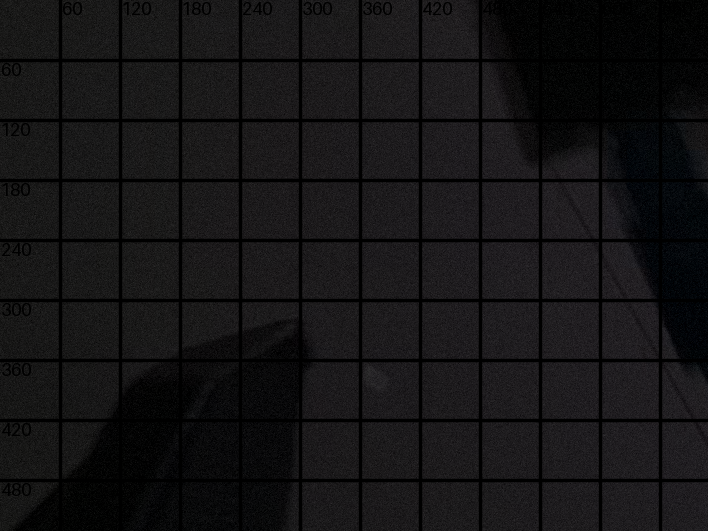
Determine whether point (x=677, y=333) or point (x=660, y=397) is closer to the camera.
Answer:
point (x=677, y=333)
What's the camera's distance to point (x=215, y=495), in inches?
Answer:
3
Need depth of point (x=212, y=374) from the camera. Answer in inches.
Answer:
3
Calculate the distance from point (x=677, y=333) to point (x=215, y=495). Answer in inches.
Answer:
2
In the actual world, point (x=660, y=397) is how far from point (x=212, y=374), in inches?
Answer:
11
